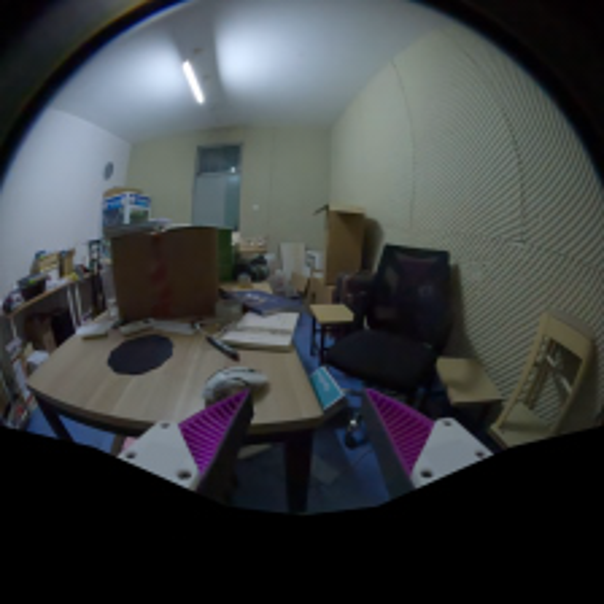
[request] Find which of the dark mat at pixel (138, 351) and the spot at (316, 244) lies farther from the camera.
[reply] The spot at (316, 244).
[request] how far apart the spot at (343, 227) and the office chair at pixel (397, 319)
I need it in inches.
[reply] 48.9in.
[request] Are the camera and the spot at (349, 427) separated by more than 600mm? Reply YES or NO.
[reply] YES.
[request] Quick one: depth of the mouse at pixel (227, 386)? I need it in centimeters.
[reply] 37.3cm.
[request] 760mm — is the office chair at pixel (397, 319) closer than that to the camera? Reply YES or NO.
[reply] NO.
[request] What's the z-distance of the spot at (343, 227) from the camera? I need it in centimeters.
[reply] 222.2cm.
